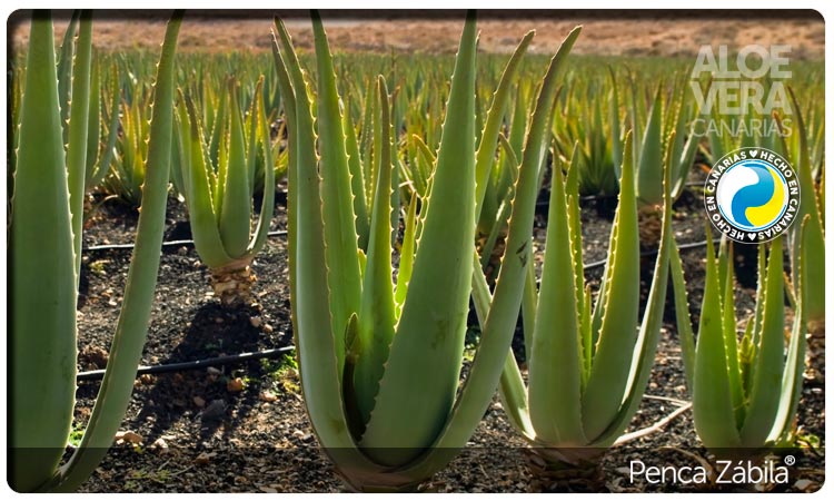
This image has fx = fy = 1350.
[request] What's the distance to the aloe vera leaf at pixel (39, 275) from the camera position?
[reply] 1531 mm or so.
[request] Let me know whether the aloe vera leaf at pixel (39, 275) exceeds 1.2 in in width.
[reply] yes
